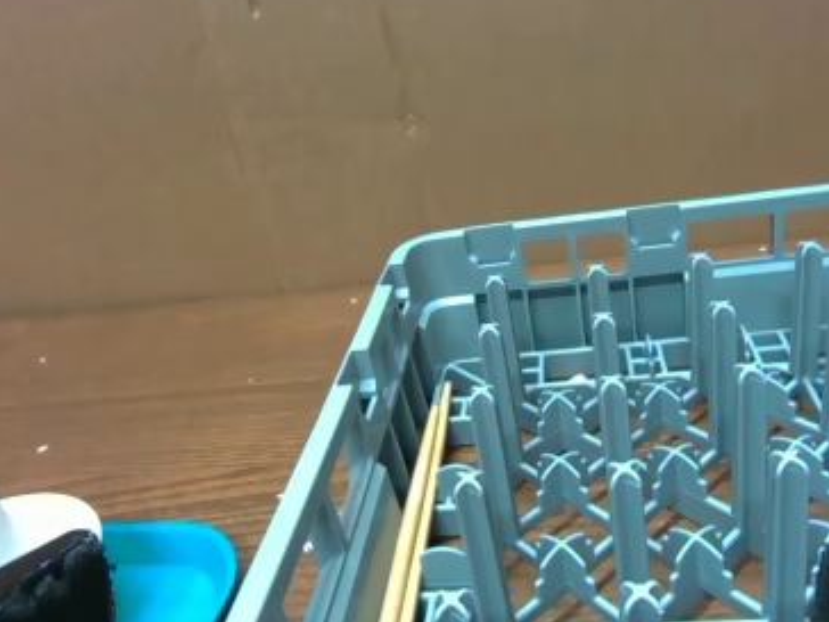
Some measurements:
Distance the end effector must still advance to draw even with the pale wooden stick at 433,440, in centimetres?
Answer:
~24.2cm.
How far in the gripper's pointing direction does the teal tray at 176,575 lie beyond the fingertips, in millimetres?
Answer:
~206mm.
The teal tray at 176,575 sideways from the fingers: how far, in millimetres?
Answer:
144mm to the left.
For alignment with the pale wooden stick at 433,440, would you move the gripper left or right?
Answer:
Left.
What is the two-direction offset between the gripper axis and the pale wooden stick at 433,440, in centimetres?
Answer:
1.5cm to the left and 15.0cm down.
